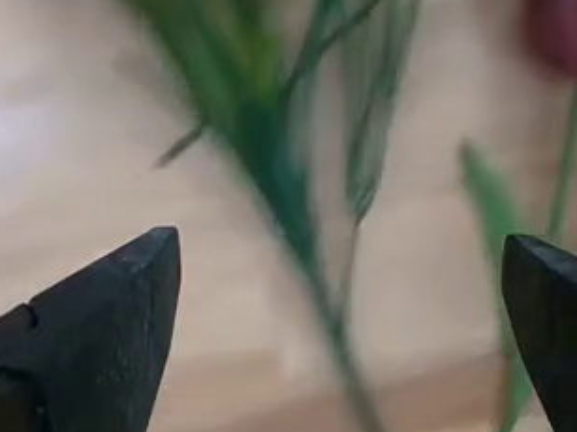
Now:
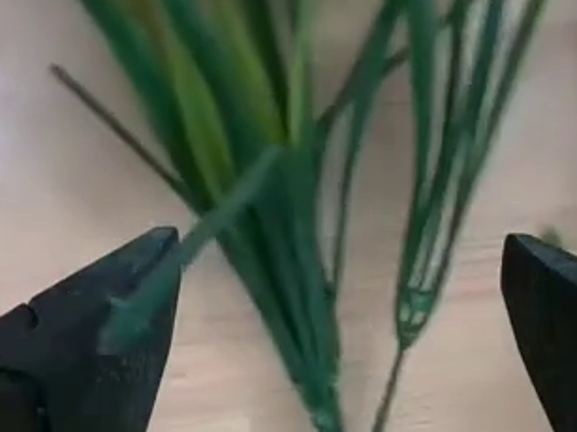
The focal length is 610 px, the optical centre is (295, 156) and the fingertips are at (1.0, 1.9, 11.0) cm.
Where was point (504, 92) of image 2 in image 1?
[408, 51]
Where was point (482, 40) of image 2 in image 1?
[386, 19]
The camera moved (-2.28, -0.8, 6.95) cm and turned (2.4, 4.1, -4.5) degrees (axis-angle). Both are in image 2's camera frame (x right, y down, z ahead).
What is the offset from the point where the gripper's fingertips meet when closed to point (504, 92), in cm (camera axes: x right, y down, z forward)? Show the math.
Match in image 1: (408, 51)
Lens distortion: small
Without the rotation = (408, 51) rotated by (-2.4, -4.1, 4.5) degrees = (370, 85)
Disparity in x = 370 - 504 = -134 px
Pixels from centre = 370 - 295 = 75 px
Depth = (focal length × move right - pixels from centre × move ahead) / disparity = (610 × (-2.28) - 75 × 6.95) / (-134) = (-1390.8 - 521.25) / (-134) = -1912.05 / (-134) = 14.3 cm
Right of the camera = (x - centre x) × depth / focal length = (504 - 295) × 14.3 / 610 = 4.9 cm
Down from the camera = (y - centre y) × depth / focal length = (92 - 156) × 14.3 / 610 = -1.5 cm
Offset = (right, down, depth) - fingertips = (4.9, -1.5, 14.3) - (1.0, 1.9, 11.0) = (3.9, -3.4, 3.3) cm
Between the fingers? no
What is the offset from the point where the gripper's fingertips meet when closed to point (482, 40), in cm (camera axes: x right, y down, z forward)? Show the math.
Match in image 1: (386, 19)
Lens distortion: small
Without the rotation = (386, 19) rotated by (-2.4, -4.1, 4.5) degrees = (351, 52)
Disparity in x = 351 - 482 = -131 px
Pixels from centre = 351 - 295 = 56 px
Depth = (focal length × move right - pixels from centre × move ahead) / disparity = (610 × (-2.28) - 56 × 6.95) / (-131) = (-1390.8 - 389.2) / (-131) = -1780 / (-131) = 13.6 cm
Right of the camera = (x - centre x) × depth / focal length = (482 - 295) × 13.6 / 610 = 4.2 cm
Down from the camera = (y - centre y) × depth / focal length = (40 - 156) × 13.6 / 610 = -2.6 cm
Offset = (right, down, depth) - fingertips = (4.2, -2.6, 13.6) - (1.0, 1.9, 11.0) = (3.2, -4.5, 2.6) cm
Between the fingers? no
